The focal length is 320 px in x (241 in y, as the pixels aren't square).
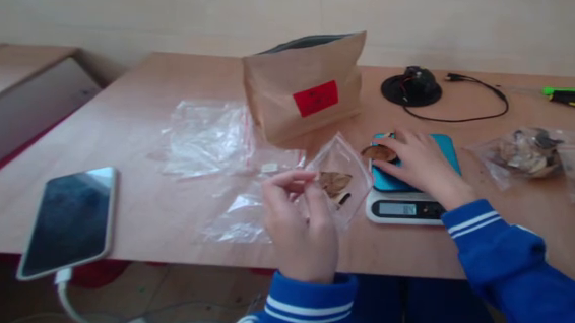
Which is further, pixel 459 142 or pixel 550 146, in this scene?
pixel 459 142

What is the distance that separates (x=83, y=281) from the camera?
112.4 cm

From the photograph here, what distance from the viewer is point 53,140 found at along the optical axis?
2.092 ft

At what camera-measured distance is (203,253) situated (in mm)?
470

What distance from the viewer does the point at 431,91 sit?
569 millimetres

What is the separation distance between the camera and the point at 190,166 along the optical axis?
555mm

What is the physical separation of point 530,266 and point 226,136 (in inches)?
18.34

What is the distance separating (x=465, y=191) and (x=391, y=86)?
355 millimetres

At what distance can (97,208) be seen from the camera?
0.522m

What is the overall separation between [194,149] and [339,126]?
228 mm

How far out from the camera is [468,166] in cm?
46.7

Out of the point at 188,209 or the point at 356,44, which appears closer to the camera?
the point at 356,44

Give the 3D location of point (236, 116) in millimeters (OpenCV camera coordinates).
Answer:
(-86, -106, 608)

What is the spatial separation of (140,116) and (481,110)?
610 millimetres

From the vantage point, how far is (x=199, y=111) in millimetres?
596

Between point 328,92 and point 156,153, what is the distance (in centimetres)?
29.2

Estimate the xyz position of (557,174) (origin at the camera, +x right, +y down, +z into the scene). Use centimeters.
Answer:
(38.1, 3.6, 40.5)

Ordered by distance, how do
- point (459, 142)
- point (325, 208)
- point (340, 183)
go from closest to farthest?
point (325, 208)
point (340, 183)
point (459, 142)

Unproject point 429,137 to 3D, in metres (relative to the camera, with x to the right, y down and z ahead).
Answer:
(0.193, -0.037, 0.423)

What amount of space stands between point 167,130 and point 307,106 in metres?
0.248

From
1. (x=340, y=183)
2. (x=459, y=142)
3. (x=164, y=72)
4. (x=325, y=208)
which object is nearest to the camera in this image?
(x=325, y=208)

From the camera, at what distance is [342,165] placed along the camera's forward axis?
427 millimetres
